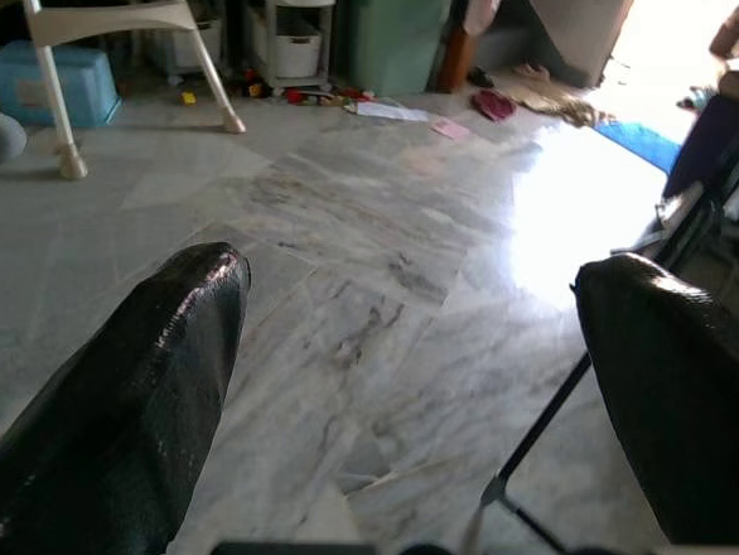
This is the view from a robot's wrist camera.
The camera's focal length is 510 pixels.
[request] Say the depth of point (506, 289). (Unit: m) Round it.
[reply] Approximately 1.27m.
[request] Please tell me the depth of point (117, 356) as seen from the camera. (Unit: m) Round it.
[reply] Approximately 0.06m.
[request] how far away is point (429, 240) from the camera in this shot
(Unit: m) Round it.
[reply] Approximately 1.36m.
